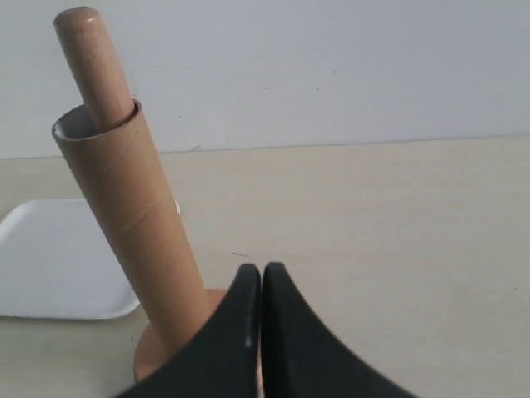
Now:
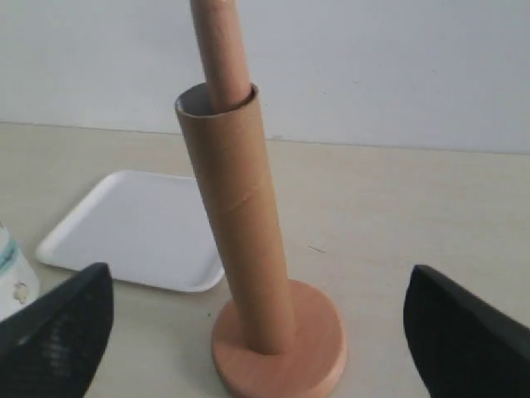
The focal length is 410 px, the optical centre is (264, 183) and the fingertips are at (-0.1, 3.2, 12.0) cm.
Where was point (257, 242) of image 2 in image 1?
[163, 258]
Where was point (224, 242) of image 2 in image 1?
[128, 263]
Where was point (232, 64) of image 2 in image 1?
[108, 82]
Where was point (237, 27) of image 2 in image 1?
[108, 46]
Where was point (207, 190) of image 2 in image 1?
[99, 213]
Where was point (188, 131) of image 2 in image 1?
[68, 155]
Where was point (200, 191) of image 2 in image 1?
[94, 215]
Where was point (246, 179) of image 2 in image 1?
[139, 196]
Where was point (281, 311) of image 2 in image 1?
[199, 323]
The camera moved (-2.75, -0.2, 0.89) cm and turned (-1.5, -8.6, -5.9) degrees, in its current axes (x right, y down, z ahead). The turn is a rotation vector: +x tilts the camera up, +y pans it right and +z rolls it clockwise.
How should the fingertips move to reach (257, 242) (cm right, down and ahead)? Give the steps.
Match in image 1: (163, 258)
Lens distortion: small
Corrected for the turn = (163, 258) rotated by (1.5, 8.6, 5.9) degrees = (220, 238)
Parallax in x = 220 - 257 = -37 px
Pixels from centre = 220 - 264 = -44 px
Depth = (focal length * move right - pixels from centre * move ahead) / parallax = (410 * (-2.75) - (-44) * 0.89) / (-37) = (-1127.5 - (-39.16)) / (-37) = -1088.34 / (-37) = 29.4 cm
Right of the camera = (x - centre x) * depth / focal length = (257 - 264) * 29.4 / 410 = -0.5 cm
Down from the camera = (y - centre y) * depth / focal length = (242 - 183) * 29.4 / 410 = 4.2 cm
From the fingertips = (right, down, depth) - fingertips = (-0.5, 4.2, 29.4) - (-0.1, 3.2, 12.0) = (-0.4, 1.0, 17.4) cm
Between the fingers? no
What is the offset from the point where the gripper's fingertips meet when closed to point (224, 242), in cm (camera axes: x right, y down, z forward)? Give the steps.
Match in image 1: (128, 263)
Lens distortion: small
Corrected for the turn = (128, 263) rotated by (1.5, 8.6, 5.9) degrees = (187, 238)
Parallax in x = 187 - 224 = -37 px
Pixels from centre = 187 - 264 = -77 px
Depth = (focal length * move right - pixels from centre * move ahead) / parallax = (410 * (-2.75) - (-77) * 0.89) / (-37) = (-1127.5 - (-68.53)) / (-37) = -1058.97 / (-37) = 28.6 cm
Right of the camera = (x - centre x) * depth / focal length = (224 - 264) * 28.6 / 410 = -2.8 cm
Down from the camera = (y - centre y) * depth / focal length = (242 - 183) * 28.6 / 410 = 4.1 cm
From the fingertips = (right, down, depth) - fingertips = (-2.8, 4.1, 28.6) - (-0.1, 3.2, 12.0) = (-2.7, 0.9, 16.6) cm
Between the fingers? no
